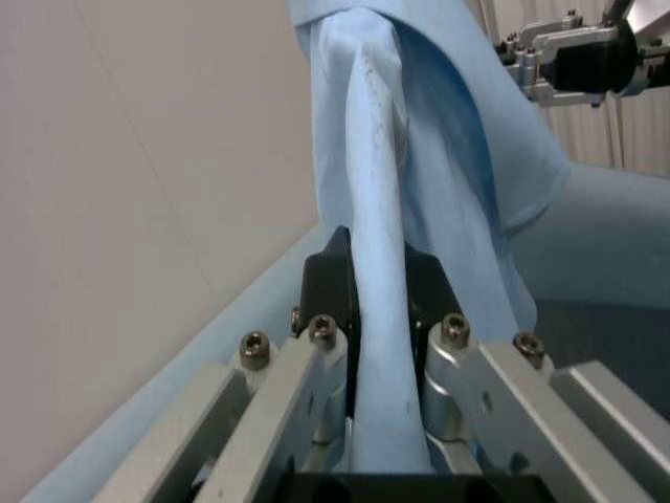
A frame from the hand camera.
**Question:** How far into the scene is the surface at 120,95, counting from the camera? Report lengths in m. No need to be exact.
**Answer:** 0.59 m

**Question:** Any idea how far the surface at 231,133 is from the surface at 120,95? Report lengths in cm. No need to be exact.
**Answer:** 20 cm

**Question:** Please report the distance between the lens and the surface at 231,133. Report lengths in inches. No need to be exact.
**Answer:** 28 in

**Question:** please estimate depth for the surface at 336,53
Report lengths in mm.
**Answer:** 146 mm

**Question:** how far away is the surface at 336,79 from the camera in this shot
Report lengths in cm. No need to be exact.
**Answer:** 15 cm

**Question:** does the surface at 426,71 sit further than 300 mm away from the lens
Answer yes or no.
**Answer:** no

